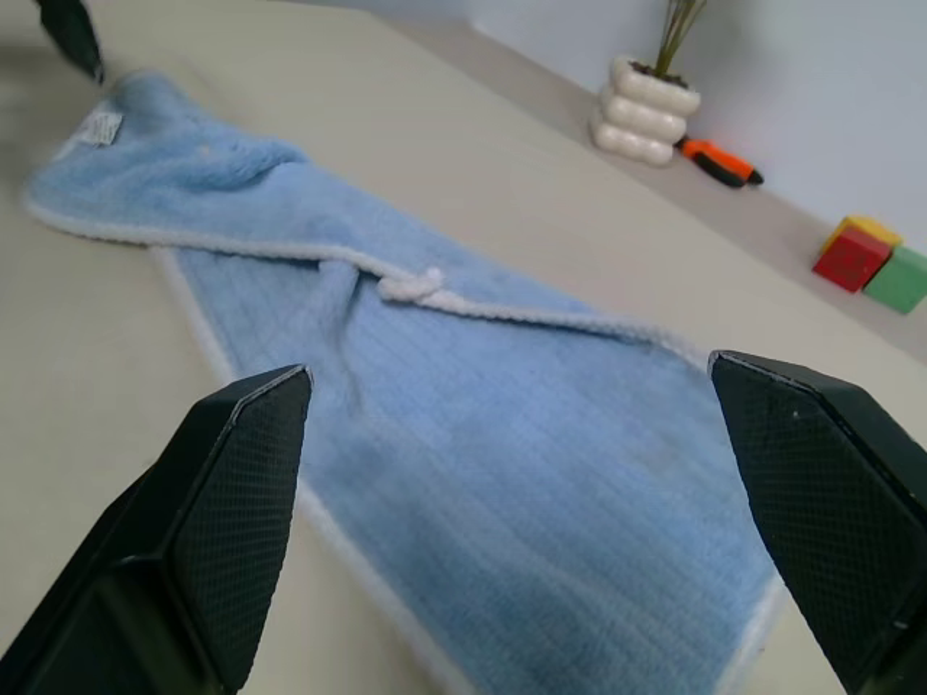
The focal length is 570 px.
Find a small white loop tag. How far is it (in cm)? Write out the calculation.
Pixel: (102, 126)
Opposite edges: (84, 122), (117, 133)
Span in pixels = sqrt((117 - 84)^2 + (133 - 122)^2) = 35 px
Physical span ≈ 2.0 cm
Depth = focal length * physical span / span in pixels = 570 * 2.0 / 35 = 32.6 cm
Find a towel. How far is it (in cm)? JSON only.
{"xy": [519, 469], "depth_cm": 22.7}
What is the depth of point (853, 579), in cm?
6.5
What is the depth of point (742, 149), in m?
0.66
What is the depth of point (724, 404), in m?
0.10
